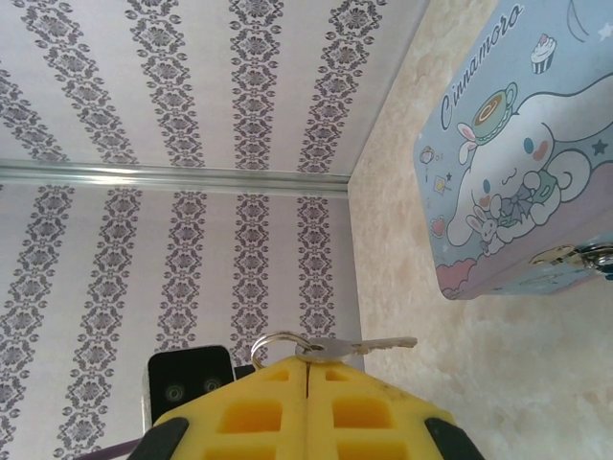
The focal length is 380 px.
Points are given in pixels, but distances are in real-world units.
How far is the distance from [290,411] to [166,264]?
730 millimetres

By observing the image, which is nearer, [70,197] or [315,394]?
[315,394]

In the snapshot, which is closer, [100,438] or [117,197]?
[100,438]

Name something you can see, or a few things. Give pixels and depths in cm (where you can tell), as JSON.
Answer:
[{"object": "tin", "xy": [517, 144], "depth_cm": 17.9}, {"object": "padlock", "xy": [577, 256], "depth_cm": 17.3}, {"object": "small grey key", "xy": [369, 345]}, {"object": "silvery split ring", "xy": [278, 342]}]

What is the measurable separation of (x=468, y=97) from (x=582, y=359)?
173 mm

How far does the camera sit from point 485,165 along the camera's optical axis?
205mm

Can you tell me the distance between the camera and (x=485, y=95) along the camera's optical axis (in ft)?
0.673

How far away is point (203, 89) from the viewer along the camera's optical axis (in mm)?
611

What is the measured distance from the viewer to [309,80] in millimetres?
600

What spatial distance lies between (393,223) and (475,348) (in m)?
0.237

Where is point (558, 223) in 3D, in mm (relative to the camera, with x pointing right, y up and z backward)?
(104, 4, -154)

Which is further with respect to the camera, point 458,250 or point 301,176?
point 301,176

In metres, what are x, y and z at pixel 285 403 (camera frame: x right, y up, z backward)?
(-0.004, -0.031, -0.069)

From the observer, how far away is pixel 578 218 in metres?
0.145

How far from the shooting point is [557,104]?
6.14 inches

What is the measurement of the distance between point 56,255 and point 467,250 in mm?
763

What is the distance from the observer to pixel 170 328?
0.694 m

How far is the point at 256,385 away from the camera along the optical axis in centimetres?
7.6
